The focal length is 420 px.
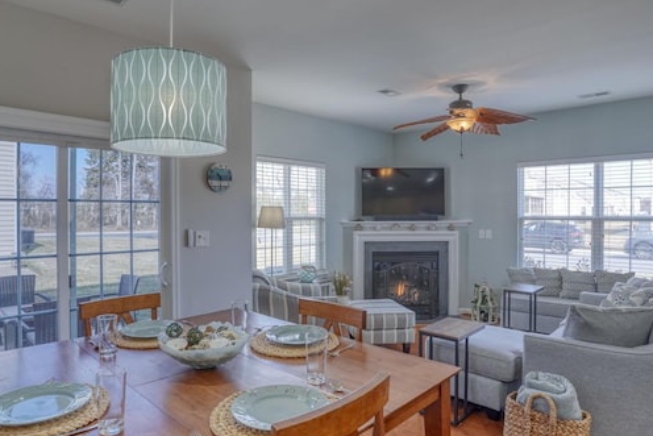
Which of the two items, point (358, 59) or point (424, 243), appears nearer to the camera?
point (358, 59)

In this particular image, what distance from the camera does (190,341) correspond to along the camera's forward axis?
1.54 m

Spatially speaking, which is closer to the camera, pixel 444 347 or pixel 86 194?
pixel 86 194

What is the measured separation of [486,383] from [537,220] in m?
3.29

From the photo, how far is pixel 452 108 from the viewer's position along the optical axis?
156 inches

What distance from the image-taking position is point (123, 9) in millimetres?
2424

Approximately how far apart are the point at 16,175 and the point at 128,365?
159cm

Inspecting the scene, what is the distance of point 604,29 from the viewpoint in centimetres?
293

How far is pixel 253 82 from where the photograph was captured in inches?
156

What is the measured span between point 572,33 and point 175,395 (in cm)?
330

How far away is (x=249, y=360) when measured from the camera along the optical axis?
1672 mm

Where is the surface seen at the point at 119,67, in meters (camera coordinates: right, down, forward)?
(-0.72, -0.52, 1.40)

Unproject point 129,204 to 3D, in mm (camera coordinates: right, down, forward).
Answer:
(-1425, -95, 2923)

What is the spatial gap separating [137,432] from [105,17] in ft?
8.12

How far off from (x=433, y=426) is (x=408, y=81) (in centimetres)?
314

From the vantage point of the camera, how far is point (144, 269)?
3.01 metres

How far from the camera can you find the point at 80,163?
8.79 ft

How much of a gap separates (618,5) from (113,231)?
350 cm

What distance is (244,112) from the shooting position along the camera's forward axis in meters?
3.53

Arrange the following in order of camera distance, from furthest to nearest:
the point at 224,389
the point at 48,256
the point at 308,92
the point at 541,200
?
the point at 541,200, the point at 308,92, the point at 48,256, the point at 224,389

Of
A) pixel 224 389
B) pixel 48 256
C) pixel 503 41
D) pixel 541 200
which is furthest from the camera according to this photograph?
pixel 541 200

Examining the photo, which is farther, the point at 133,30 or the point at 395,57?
the point at 395,57

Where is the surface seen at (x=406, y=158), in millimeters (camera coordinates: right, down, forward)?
(1233, -931, 6648)
